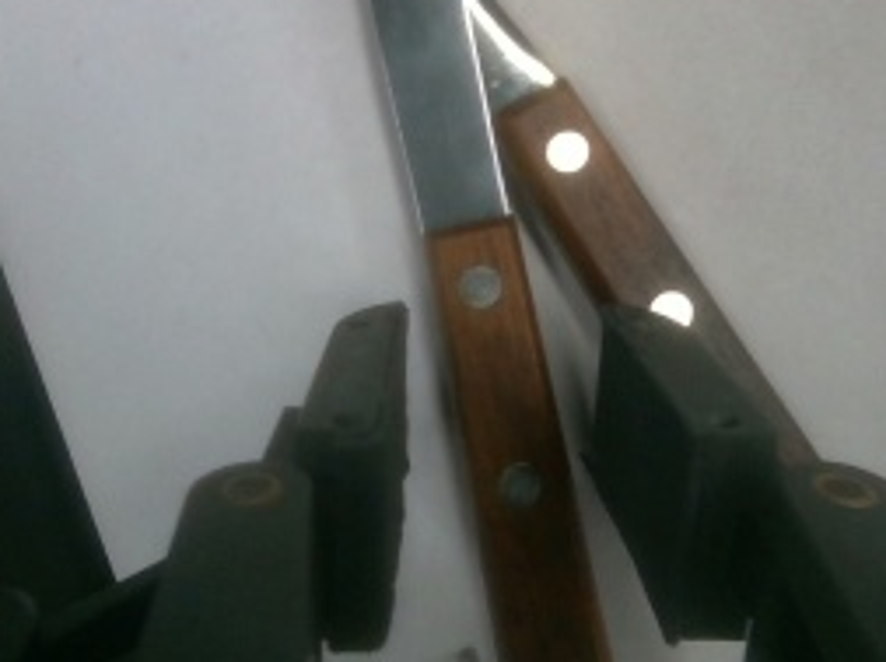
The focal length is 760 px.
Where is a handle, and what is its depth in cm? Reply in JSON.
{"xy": [537, 572], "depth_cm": 10.7}
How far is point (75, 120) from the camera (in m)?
0.12
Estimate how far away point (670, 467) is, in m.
0.07
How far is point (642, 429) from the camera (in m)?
0.08
